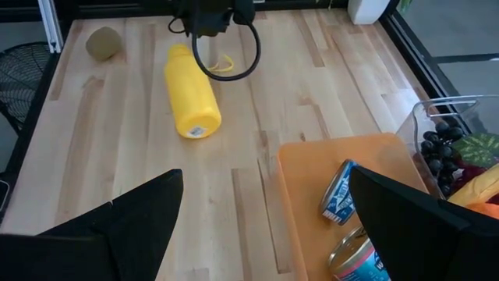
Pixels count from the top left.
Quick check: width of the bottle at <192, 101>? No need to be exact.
Around 7cm
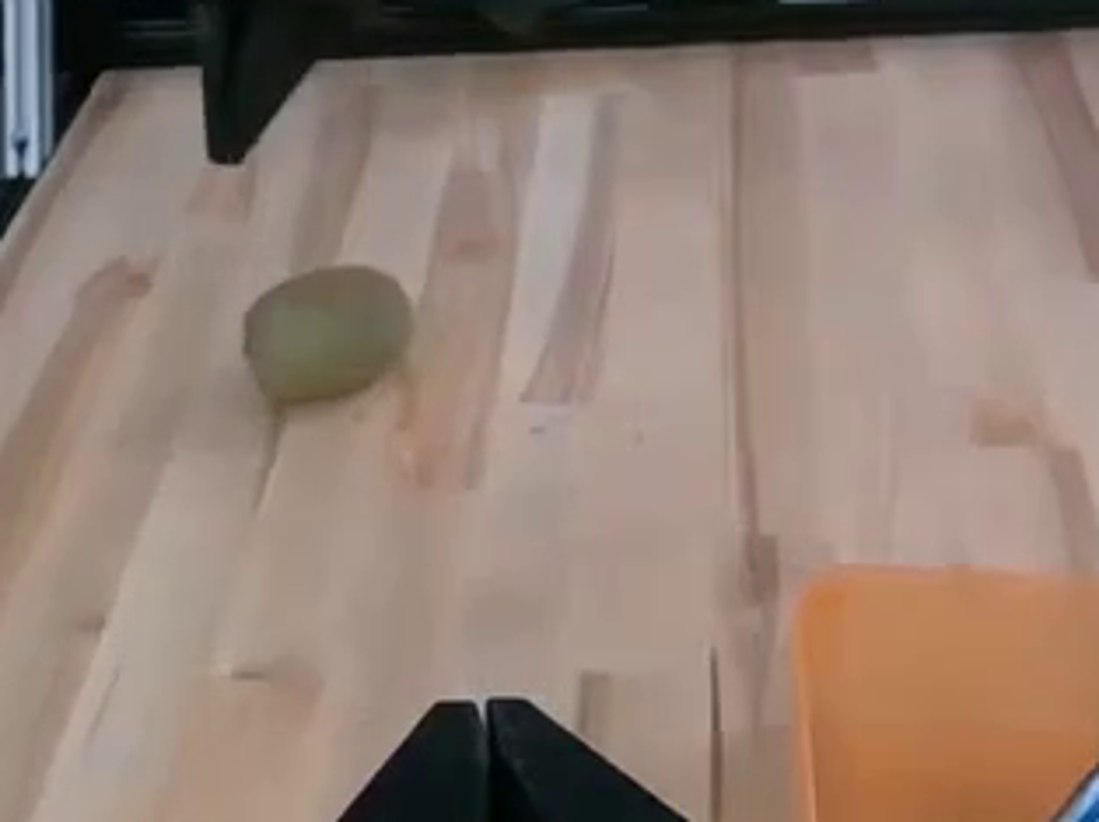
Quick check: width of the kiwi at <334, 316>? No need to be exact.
Around 5cm
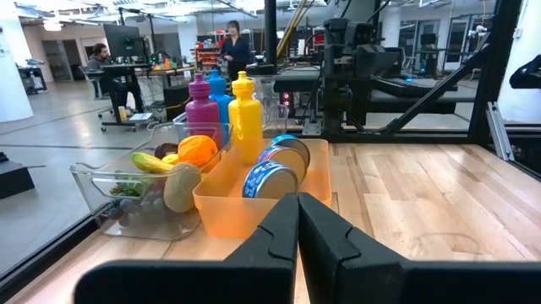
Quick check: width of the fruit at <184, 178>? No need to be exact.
Around 4cm
